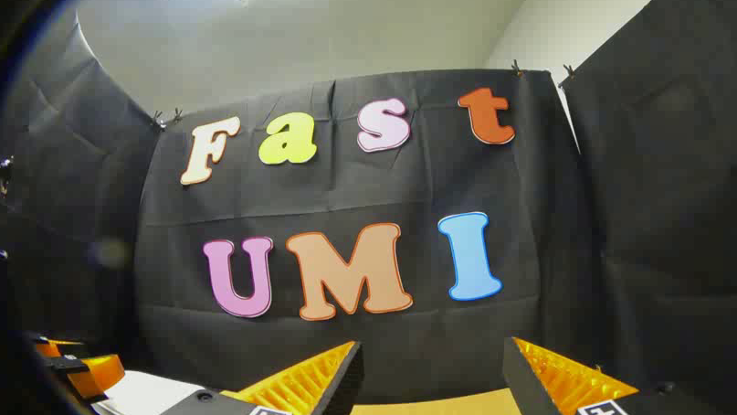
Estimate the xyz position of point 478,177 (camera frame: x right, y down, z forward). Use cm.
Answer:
(35.8, -11.8, 94.5)

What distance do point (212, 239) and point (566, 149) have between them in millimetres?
1344

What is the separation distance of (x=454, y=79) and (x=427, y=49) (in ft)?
4.58

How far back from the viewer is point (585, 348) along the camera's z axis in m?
0.66

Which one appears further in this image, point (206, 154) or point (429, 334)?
point (206, 154)

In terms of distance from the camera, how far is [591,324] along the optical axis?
27.33 inches

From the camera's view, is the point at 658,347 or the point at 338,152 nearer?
the point at 658,347

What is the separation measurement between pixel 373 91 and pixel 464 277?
87.4 centimetres

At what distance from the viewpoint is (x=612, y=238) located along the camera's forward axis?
74.6cm

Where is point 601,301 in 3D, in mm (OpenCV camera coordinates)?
(751, 336, 718)

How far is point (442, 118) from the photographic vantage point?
105.2 cm

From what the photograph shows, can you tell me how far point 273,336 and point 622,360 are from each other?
1.15 meters

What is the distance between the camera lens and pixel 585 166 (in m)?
0.91

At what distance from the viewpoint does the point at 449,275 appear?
0.82m

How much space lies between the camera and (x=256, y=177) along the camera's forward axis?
1040mm

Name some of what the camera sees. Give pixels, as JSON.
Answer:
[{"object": "bin", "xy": [143, 396]}]

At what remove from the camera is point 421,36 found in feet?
6.71
